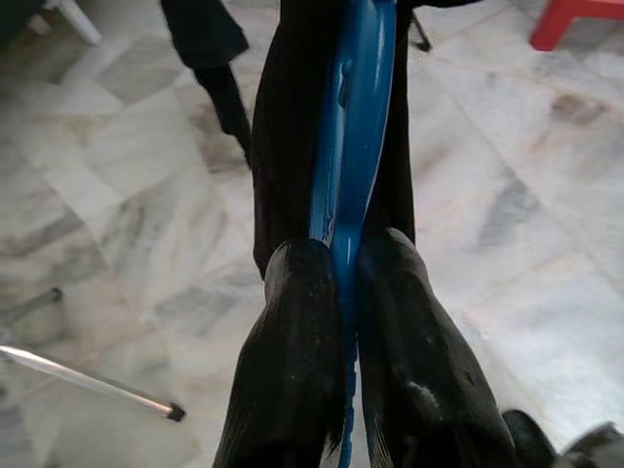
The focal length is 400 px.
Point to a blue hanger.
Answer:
[351,146]

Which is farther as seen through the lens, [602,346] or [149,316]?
[149,316]

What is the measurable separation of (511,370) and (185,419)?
0.645 m

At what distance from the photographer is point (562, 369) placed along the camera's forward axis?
0.718 m

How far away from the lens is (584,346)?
72.7 cm

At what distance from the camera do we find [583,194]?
84.6 centimetres

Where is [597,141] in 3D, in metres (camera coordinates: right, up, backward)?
(0.636, 0.212, -0.881)

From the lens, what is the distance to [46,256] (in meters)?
0.986

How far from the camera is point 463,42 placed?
1.023 meters

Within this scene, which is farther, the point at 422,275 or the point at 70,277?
the point at 70,277

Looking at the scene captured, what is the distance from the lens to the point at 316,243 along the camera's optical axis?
81mm

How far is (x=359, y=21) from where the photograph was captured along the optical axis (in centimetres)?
7.5

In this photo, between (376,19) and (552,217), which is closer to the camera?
(376,19)

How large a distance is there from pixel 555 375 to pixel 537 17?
2.916 ft

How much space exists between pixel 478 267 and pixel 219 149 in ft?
2.243

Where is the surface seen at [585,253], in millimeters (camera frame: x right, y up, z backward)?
(552, -35, -800)

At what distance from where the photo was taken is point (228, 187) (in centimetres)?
97.4

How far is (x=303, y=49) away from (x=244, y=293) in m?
0.796
